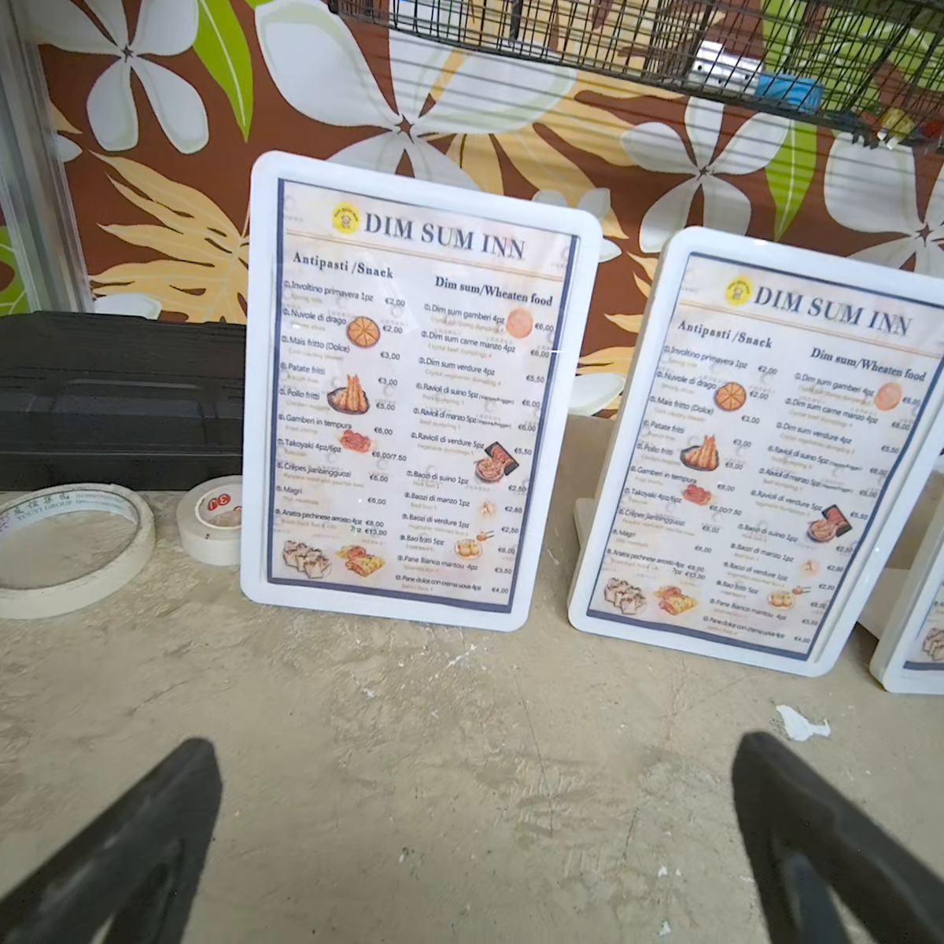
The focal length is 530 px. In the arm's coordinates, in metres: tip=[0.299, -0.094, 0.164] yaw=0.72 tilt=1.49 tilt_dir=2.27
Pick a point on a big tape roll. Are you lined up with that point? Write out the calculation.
Big tape roll: pixel (57, 548)
Where the gripper would land if lowered vertically: below the picture
Gap right in the picture ≈ -0.223 m
Gap up in the picture ≈ 0.187 m
Picture right, in the arm's axes = (cos(yaw), sin(yaw)) = (cos(0.72), sin(0.72)) = (0.752, 0.659)
Picture up, in the arm's axes = (-sin(yaw), cos(yaw)) = (-0.659, 0.752)
Move = gap right · picture right + gap up · picture up = -0.223 · (0.752, 0.659) + 0.187 · (-0.659, 0.752) = (-0.291, -0.006) m
Goal = tip + move = (0.299, -0.094) + (-0.291, -0.006) = (0.008, -0.100) m
Distance to move = √((-0.291)² + (-0.006)²) = 0.291 m
Lined up (within 0.02 m)? 0.291 ≥ 0.02, so no
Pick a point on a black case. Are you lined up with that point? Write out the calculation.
Black case: pixel (73, 399)
Where the gripper would land if lowered vertically: below the picture
Gap right in the picture ≈ -0.233 m
Gap up in the picture ≈ 0.238 m
Picture right, in the arm's axes = (cos(yaw), sin(yaw)) = (cos(0.72), sin(0.72)) = (0.752, 0.659)
Picture up, in the arm's axes = (-sin(yaw), cos(yaw)) = (-0.659, 0.752)
Move = gap right · picture right + gap up · picture up = -0.233 · (0.752, 0.659) + 0.238 · (-0.659, 0.752) = (-0.332, 0.025) m
Goal = tip + move = (0.299, -0.094) + (-0.332, 0.025) = (-0.033, -0.069) m
Distance to move = √((-0.332)² + 0.025²) = 0.333 m
Lined up (within 0.02 m)? 0.333 ≥ 0.02, so no
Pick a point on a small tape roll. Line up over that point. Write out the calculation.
Small tape roll: pixel (211, 525)
Where the gripper would land if lowered vertically: below the picture
Gap right in the picture ≈ -0.141 m
Gap up in the picture ≈ 0.202 m
Picture right, in the arm's axes = (cos(yaw), sin(yaw)) = (cos(0.72), sin(0.72)) = (0.752, 0.659)
Picture up, in the arm's axes = (-sin(yaw), cos(yaw)) = (-0.659, 0.752)
Move = gap right · picture right + gap up · picture up = -0.141 · (0.752, 0.659) + 0.202 · (-0.659, 0.752) = (-0.239, 0.059) m
Goal = tip + move = (0.299, -0.094) + (-0.239, 0.059) = (0.060, -0.035) m
Distance to move = √((-0.239)² + 0.059²) = 0.246 m
Already lined up (within 0.02 m)? 0.246 ≥ 0.02, so no
